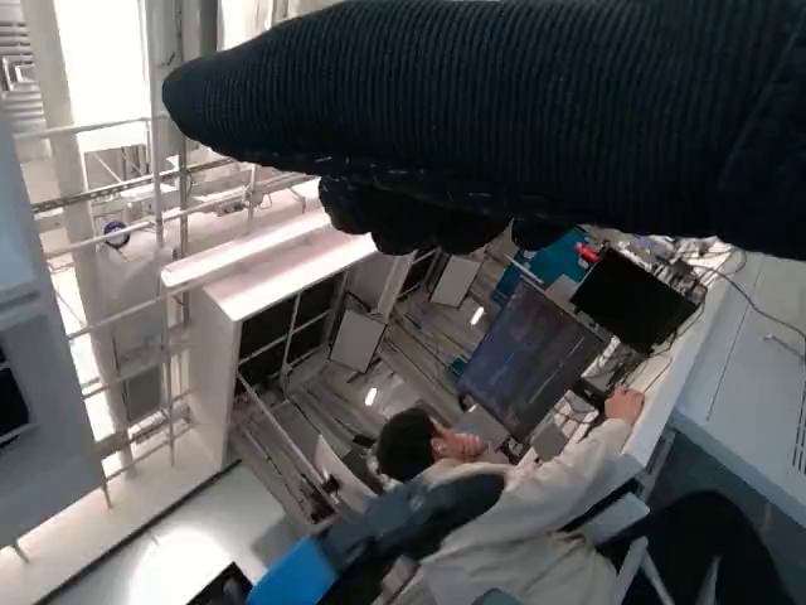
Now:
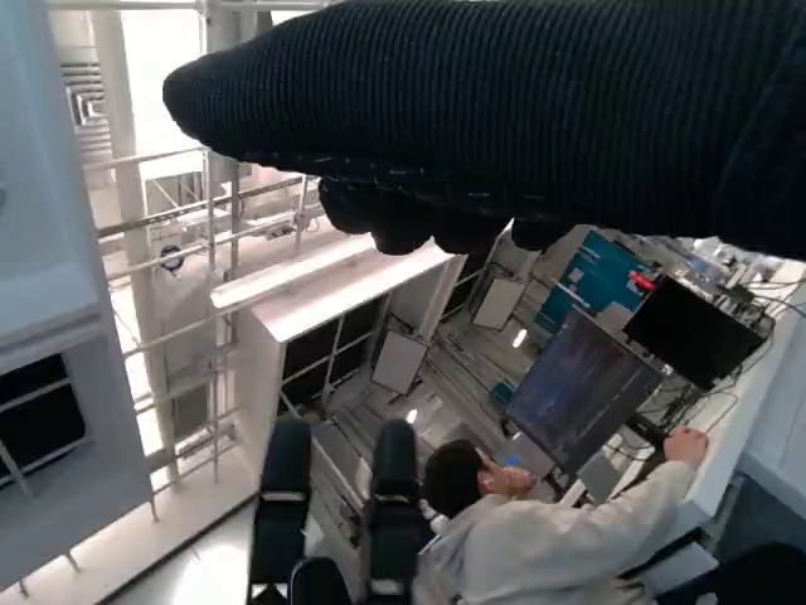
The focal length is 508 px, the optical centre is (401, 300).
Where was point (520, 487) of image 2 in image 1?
[472, 451]
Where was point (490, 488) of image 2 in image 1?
[443, 453]
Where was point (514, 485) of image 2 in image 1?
[466, 450]
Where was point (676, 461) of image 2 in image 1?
[615, 419]
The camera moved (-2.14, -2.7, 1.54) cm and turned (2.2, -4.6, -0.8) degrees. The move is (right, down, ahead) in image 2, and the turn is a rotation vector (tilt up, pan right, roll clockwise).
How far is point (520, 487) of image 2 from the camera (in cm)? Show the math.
Same point in image 1: (472, 451)
Lens distortion: small
Without the rotation = (472, 451) rotated by (-2.2, 4.6, 0.8) degrees = (513, 476)
Disparity in y = 476 - 487 = -11 px
Pixels from centre = 476 - 300 = 176 px
Depth = (focal length * move down - pixels from centre * move ahead) / disparity = (508 * (-2.7) - 176 * 1.54) / (-11) = (-1371.6 - 271.04) / (-11) = -1642.64 / (-11) = 149.3 cm
